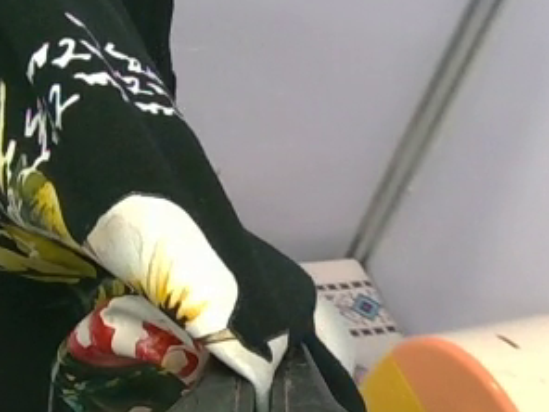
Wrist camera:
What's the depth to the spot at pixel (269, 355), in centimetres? I'd say 12.0 cm.
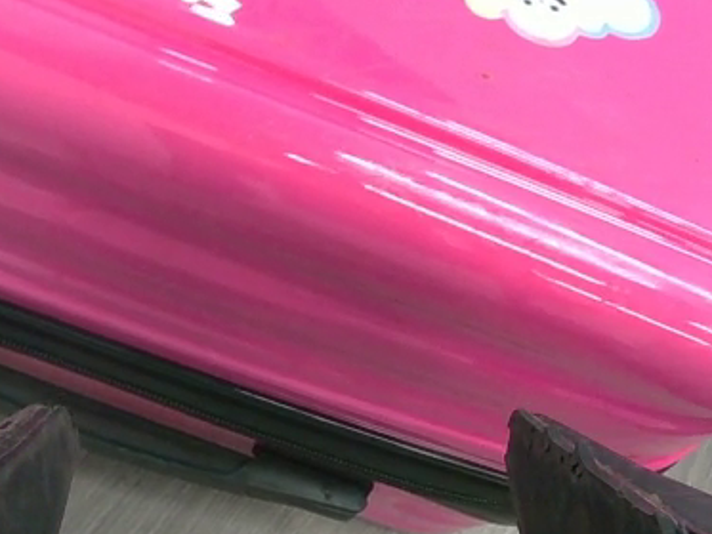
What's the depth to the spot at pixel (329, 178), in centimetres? I'd say 15.7 cm.
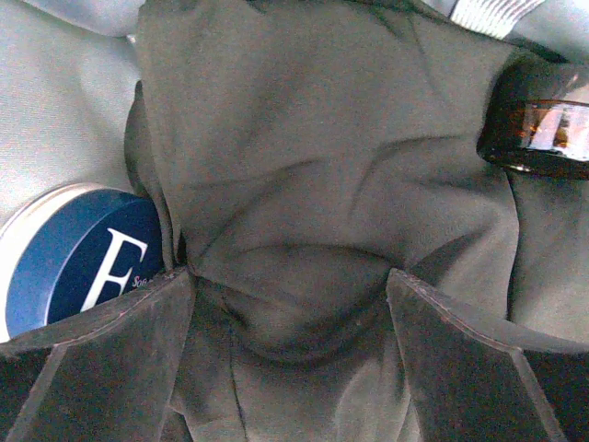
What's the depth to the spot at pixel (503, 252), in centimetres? I'd say 14.5 cm.
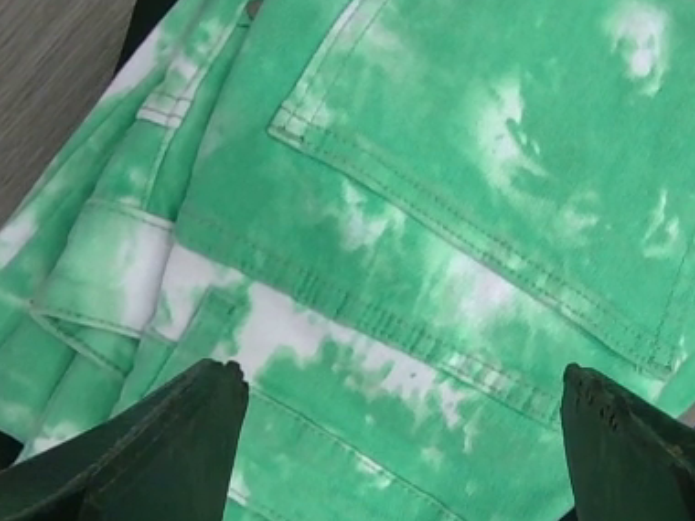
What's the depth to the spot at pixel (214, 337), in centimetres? I'd say 23.5 cm.
